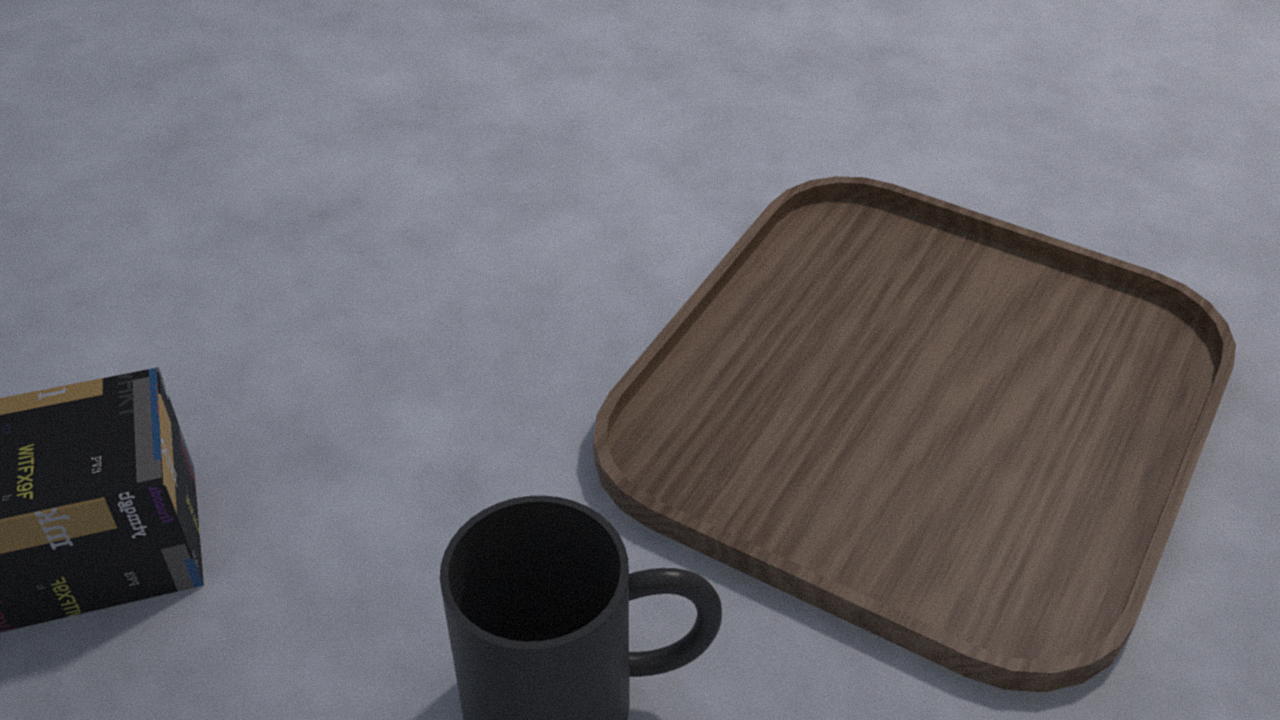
What is the depth separation between the spot at pixel [741, 563] and the spot at pixel [793, 325], the farther of the two? Use inches. No need to be exact. Format: JSON Answer: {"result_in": 5}
How far from the camera would you say the tray at [926, 427] is? Use inches. No need to be exact. Format: JSON Answer: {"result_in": 25}
Find the distance between the mug at [549, 595] and the camera. Use inches. No need to be exact. Format: JSON Answer: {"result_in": 21}
I'm wondering how far the spot at pixel [741, 563] is from the tray at [926, 427]. Use inches. No need to be exact. Format: JSON Answer: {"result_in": 5}
